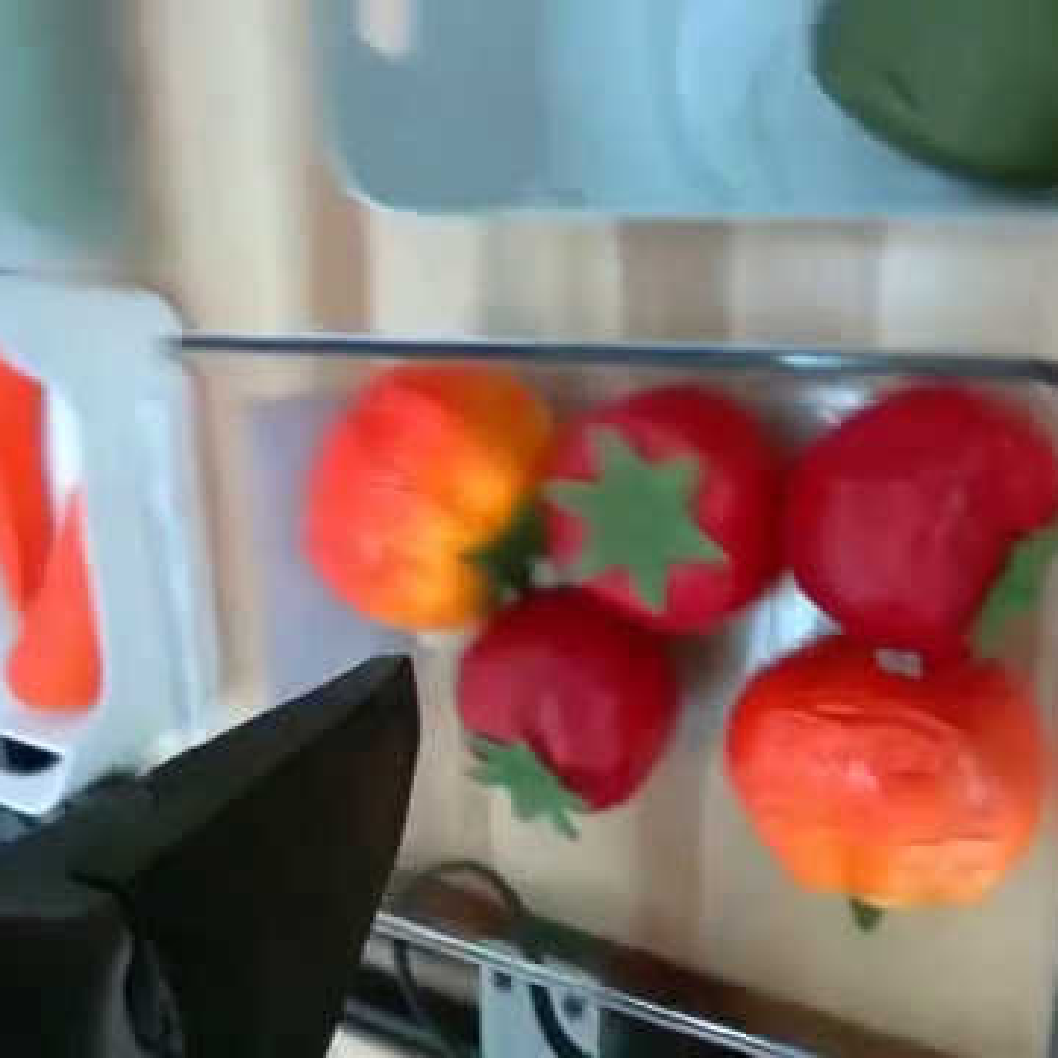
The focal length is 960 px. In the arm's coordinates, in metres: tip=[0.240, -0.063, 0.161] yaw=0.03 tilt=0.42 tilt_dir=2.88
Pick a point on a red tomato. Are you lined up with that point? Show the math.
Red tomato: pixel (662, 465)
Where the gripper would land: (904, 522)
Error right in the picture ≈ -0.059 m
Error up in the picture ≈ 0.008 m
Picture right, in the arm's axes = (cos(yaw), sin(yaw)) = (cos(0.03), sin(0.03)) = (1.000, 0.030)
Picture up, in the arm's axes = (-sin(yaw), cos(yaw)) = (-0.030, 1.000)
Move = error right · picture right + error up · picture up = -0.059 · (1.000, 0.030) + 0.008 · (-0.030, 1.000) = (-0.059, 0.006) m
Goal = tip + move = (0.240, -0.063) + (-0.059, 0.006) = (0.181, -0.057) m
Distance to move = √((-0.059)² + 0.006²) = 0.059 m
Lined up (within 0.02 m)? 0.059 ≥ 0.02, so no
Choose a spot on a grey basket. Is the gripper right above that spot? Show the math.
Grey basket: pixel (636, 107)
Where the gripper would land: (904, 522)
Error right in the picture ≈ -0.091 m
Error up in the picture ≈ 0.102 m
Picture right, in the arm's axes = (cos(yaw), sin(yaw)) = (cos(0.03), sin(0.03)) = (1.000, 0.030)
Picture up, in the arm's axes = (-sin(yaw), cos(yaw)) = (-0.030, 1.000)
Move = error right · picture right + error up · picture up = -0.091 · (1.000, 0.030) + 0.102 · (-0.030, 1.000) = (-0.094, 0.099) m
Goal = tip + move = (0.240, -0.063) + (-0.094, 0.099) = (0.146, 0.036) m
Distance to move = √((-0.094)² + 0.099²) = 0.137 m
Lined up (within 0.02 m)? 0.137 ≥ 0.02, so no
